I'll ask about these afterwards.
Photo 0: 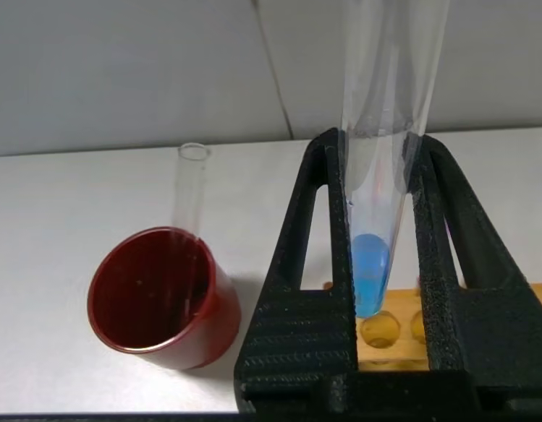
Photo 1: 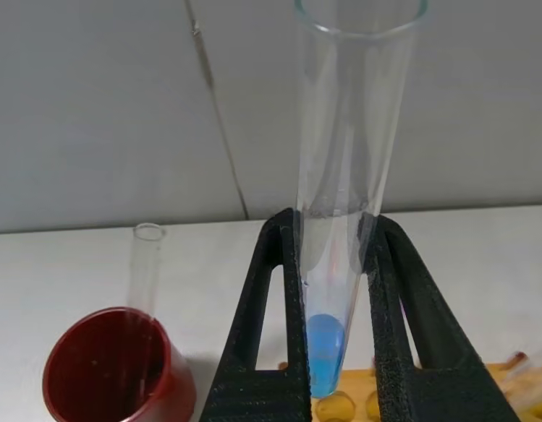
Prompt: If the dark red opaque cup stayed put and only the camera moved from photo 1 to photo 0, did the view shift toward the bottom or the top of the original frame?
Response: the bottom

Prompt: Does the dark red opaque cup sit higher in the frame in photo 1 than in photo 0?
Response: no

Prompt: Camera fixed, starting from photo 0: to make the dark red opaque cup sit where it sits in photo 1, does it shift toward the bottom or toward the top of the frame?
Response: toward the bottom

